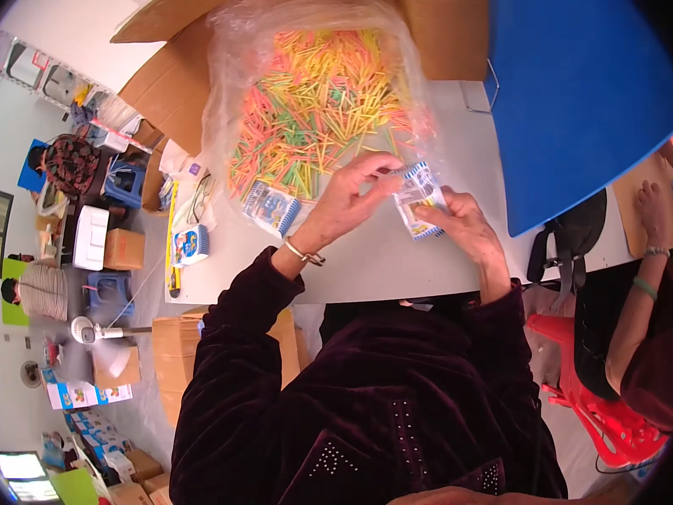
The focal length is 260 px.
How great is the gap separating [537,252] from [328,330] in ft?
1.463

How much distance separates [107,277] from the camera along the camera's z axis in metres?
1.390

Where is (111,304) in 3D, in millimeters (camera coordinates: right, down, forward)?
(-1609, 378, 1300)

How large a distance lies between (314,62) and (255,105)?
157mm

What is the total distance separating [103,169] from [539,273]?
2374 mm

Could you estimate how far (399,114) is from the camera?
41.3 cm

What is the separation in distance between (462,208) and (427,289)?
185mm

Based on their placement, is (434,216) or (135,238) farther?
(135,238)

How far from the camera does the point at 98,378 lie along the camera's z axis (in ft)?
3.616

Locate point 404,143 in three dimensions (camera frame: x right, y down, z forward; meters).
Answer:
(0.118, -0.185, 0.405)

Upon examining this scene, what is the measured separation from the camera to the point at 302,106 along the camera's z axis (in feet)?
1.445

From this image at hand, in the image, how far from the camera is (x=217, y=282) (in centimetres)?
48.4

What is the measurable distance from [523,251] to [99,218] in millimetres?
2151

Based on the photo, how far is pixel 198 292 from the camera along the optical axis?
0.496 m

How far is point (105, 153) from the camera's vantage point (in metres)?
1.265

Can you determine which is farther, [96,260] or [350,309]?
[96,260]

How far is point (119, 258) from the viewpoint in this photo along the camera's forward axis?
4.435ft

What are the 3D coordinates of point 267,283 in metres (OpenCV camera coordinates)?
(-0.087, 0.039, 0.316)

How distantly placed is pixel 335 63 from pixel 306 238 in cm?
39.4

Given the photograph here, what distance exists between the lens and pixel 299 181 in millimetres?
443

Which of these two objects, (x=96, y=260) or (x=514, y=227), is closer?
(x=514, y=227)

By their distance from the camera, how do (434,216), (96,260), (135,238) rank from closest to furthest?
(434,216) < (96,260) < (135,238)

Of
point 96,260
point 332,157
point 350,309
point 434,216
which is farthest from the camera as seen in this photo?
point 96,260
